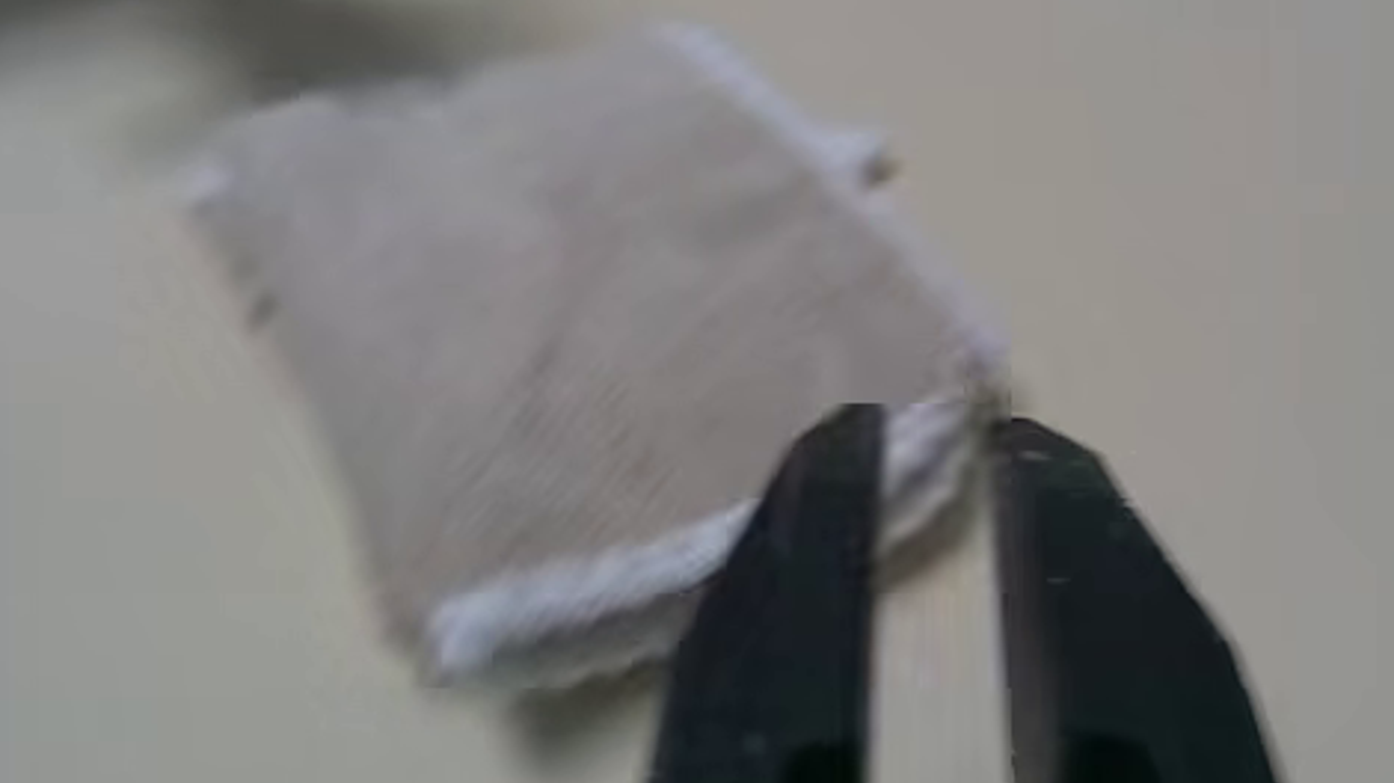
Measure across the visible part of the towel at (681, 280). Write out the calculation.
Physical size ≈ 14.4 cm
Endpoints: (331, 441), (873, 193)
Size in the image = √((873 - 331)² + (441 - 193)²) = 596 px
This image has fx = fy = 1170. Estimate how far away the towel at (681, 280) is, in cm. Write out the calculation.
Depth = focal length · physical size / size in the image = 1170 · 14.4 / 596 = 28.3 cm
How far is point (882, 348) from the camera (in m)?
0.258
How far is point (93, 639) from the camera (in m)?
0.216
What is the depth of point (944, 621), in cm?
22.2
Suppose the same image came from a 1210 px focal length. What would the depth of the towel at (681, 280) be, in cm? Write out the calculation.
Depth = focal length · physical size / size in the image = 1210 · 14.4 / 596 = 29.2 cm
